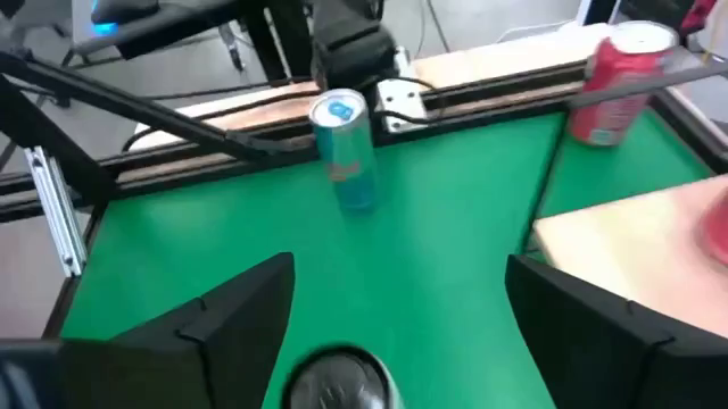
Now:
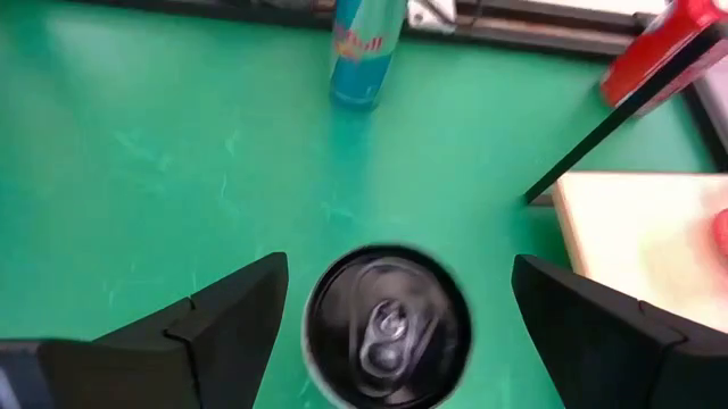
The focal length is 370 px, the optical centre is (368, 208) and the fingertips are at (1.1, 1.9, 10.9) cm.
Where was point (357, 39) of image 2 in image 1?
[340, 168]
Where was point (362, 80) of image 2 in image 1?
[355, 191]
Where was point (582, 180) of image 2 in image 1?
[556, 223]
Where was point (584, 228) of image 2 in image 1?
[566, 265]
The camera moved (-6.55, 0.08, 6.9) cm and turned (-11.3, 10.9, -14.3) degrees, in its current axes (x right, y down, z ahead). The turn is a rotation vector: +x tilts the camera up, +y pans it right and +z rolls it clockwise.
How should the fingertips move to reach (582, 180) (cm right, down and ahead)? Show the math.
In image 1: (556, 223)
Lens distortion: small
Without the rotation = (556, 223) rotated by (11.3, -10.9, 14.3) degrees = (475, 186)
Disparity in x = 475 - 582 = -107 px
Pixels from centre = 475 - 368 = 107 px
Depth = (focal length × move right - pixels from centre × move ahead) / disparity = (370 × (-6.55) - 107 × 6.9) / (-107) = (-2423.5 - 738.3) / (-107) = -3161.8 / (-107) = 29.5 cm
Right of the camera ≈ 17.2 cm
Down from the camera ≈ -2.3 cm
Offset = (right, down, depth) - fingertips = (17.2, -2.3, 29.5) - (1.1, 1.9, 10.9) = (16.1, -4.2, 18.6) cm
If I closed now, would that point be between the fingertips? no
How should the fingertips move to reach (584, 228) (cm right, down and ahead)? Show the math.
In image 1: (566, 265)
Lens distortion: small
Without the rotation = (566, 265) rotated by (11.3, -10.9, 14.3) degrees = (471, 225)
Disparity in x = 471 - 584 = -113 px
Pixels from centre = 471 - 368 = 103 px
Depth = (focal length × move right - pixels from centre × move ahead) / disparity = (370 × (-6.55) - 103 × 6.9) / (-113) = (-2423.5 - 710.7) / (-113) = -3134.2 / (-113) = 27.7 cm
Right of the camera ≈ 16.3 cm
Down from the camera ≈ 1.6 cm
Offset = (right, down, depth) - fingertips = (16.3, 1.6, 27.7) - (1.1, 1.9, 10.9) = (15.2, -0.3, 16.8) cm
If I closed now, would that point be between the fingertips? no
